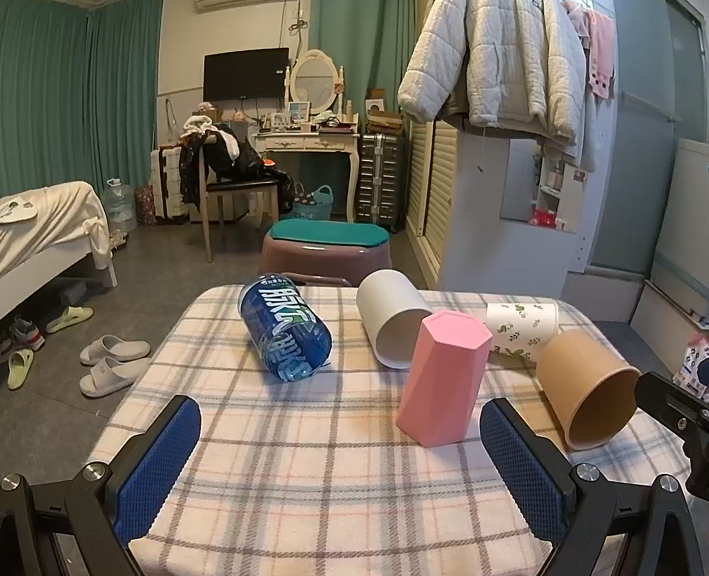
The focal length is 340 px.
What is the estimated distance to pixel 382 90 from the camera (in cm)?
237.6

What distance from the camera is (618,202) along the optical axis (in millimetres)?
1232

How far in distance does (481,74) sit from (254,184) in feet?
4.180

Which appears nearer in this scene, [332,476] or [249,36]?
[332,476]

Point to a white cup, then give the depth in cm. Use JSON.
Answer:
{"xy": [394, 322], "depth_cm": 31.4}

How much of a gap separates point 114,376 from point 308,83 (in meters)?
2.425

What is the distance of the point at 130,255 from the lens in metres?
1.931

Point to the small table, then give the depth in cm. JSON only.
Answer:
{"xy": [296, 478], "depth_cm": 21.6}

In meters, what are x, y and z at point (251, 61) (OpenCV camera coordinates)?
(-0.814, -1.871, 2.263)

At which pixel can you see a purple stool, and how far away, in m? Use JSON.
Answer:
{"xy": [326, 250], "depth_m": 0.795}

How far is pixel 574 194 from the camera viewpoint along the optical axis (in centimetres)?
123.3

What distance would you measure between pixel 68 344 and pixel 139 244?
1.278m

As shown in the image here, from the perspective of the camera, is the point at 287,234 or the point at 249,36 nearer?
the point at 287,234

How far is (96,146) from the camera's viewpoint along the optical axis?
2620mm

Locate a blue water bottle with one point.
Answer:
[285, 328]

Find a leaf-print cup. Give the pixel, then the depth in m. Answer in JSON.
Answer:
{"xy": [522, 328], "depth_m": 0.328}

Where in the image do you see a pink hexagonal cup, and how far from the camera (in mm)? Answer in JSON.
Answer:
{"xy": [444, 378], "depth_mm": 227}

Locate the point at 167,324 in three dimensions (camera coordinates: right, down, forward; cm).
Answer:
(-77.8, 14.5, 126.7)

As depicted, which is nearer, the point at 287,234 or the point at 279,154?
the point at 287,234

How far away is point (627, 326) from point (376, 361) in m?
1.857

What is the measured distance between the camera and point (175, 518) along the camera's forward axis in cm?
16.8

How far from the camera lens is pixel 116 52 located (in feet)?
7.189

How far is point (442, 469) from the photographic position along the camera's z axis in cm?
22.8
